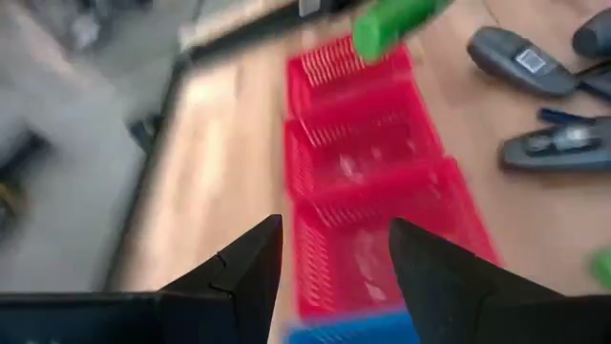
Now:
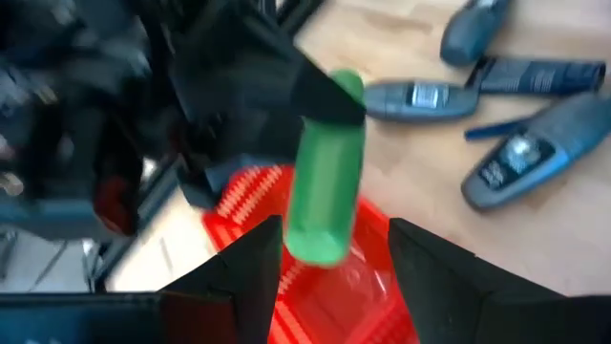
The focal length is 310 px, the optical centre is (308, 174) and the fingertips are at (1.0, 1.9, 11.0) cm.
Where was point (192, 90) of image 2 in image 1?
out of view
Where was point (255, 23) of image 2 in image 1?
out of view
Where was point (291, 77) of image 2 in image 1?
out of view
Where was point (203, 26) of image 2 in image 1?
out of view
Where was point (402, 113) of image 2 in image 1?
[500, 64]
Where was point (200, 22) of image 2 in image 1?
out of view
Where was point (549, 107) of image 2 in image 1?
out of view
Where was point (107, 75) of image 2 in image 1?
out of view
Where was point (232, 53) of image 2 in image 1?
out of view
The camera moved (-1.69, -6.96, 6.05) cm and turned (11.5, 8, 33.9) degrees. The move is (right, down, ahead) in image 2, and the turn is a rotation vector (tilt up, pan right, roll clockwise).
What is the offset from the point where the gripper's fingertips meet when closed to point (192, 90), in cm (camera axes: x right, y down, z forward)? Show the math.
Match in image 1: out of view, so can't triangulate
Depth: about 11.3 cm
Right of the camera = (x - centre x) * depth / focal length = (192 - 308) * 11.3 / 310 = -4.2 cm
Down from the camera = (y - centre y) * depth / focal length = (90 - 174) * 11.3 / 310 = -3.1 cm
Offset = (right, down, depth) - fingertips = (-4.2, -3.1, 11.3) - (1.0, 1.9, 11.0) = (-5.2, -5.0, 0.3) cm
If I closed now, would that point be between the fingertips? no
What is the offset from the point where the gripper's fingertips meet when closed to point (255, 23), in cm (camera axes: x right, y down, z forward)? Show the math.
Match in image 1: out of view, so can't triangulate
Depth: about 13.2 cm
Right of the camera = (x - centre x) * depth / focal length = (255 - 308) * 13.2 / 310 = -2.3 cm
Down from the camera = (y - centre y) * depth / focal length = (23 - 174) * 13.2 / 310 = -6.4 cm
Offset = (right, down, depth) - fingertips = (-2.3, -6.4, 13.2) - (1.0, 1.9, 11.0) = (-3.3, -8.3, 2.2) cm
If I closed now, would that point be between the fingertips? no
